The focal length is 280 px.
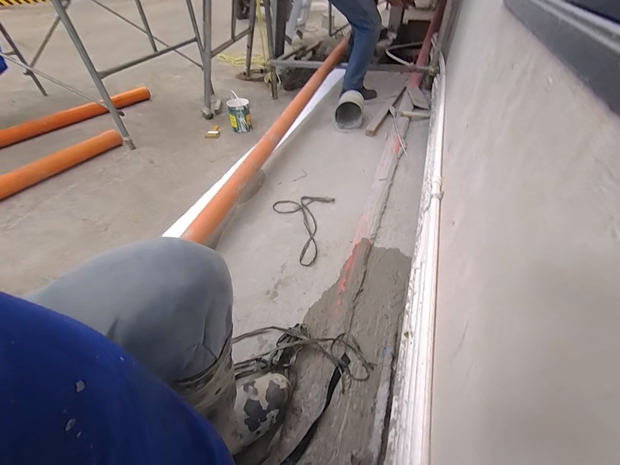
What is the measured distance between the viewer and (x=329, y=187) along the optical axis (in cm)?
133.5

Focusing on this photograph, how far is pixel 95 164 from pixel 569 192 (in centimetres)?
247.0

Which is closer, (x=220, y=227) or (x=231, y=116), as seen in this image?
(x=220, y=227)

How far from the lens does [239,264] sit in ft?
3.335

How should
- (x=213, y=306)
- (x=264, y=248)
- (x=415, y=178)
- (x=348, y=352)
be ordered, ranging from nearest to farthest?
(x=213, y=306)
(x=348, y=352)
(x=264, y=248)
(x=415, y=178)

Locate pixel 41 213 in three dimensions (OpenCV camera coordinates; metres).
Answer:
(-1.485, -0.104, 1.532)

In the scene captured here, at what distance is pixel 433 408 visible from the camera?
425 mm

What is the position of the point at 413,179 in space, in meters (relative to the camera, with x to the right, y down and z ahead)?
(0.510, -0.262, 1.360)

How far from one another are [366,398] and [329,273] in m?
0.396

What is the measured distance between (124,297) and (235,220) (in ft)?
2.849

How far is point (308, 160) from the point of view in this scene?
1556 mm

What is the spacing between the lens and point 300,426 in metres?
0.658

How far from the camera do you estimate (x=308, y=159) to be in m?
1.565

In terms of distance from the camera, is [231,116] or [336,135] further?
[231,116]

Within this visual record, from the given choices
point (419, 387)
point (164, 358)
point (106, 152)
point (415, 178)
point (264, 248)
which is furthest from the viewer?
point (106, 152)

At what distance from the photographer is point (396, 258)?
100.3 cm

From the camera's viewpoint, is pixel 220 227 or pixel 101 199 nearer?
pixel 220 227

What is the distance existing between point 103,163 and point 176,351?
7.120 ft

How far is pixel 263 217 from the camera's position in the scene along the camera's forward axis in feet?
3.924

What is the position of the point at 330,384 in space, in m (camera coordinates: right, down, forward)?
(0.052, 0.390, 0.713)

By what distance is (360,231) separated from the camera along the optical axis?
1.095m

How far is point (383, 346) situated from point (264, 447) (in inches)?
15.07

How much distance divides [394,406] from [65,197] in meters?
2.015
